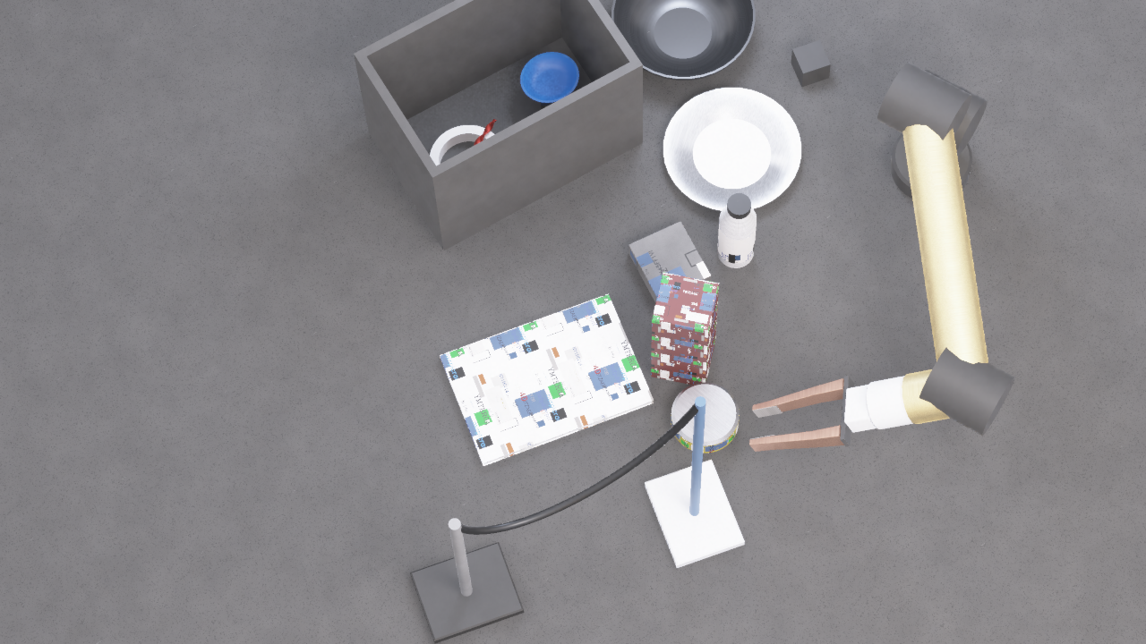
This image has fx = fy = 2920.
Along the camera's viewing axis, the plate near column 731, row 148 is 3.81 meters out.
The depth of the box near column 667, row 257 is 3.73 meters.
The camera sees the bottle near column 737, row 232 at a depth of 3.65 meters.
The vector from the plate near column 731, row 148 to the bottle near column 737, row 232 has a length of 0.20 meters.
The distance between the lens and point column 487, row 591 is 3.58 meters.
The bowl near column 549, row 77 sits 3.81 meters from the camera.
